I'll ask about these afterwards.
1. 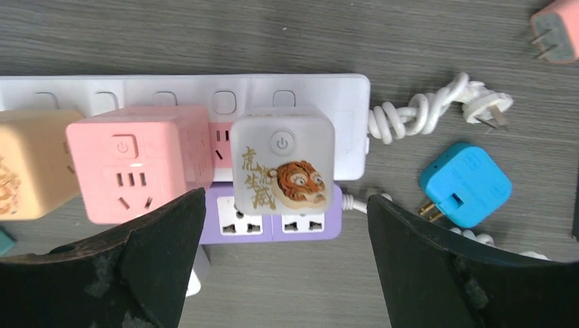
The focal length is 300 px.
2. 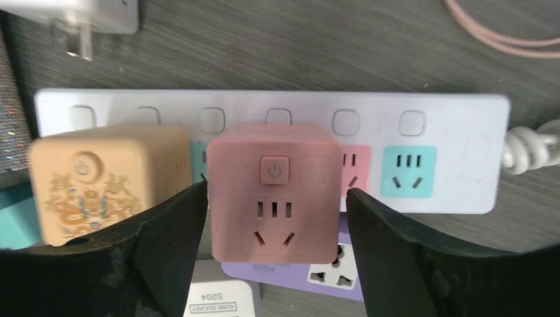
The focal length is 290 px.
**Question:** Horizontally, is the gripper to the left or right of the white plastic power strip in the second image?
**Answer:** left

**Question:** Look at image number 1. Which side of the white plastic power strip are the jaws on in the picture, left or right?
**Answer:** right

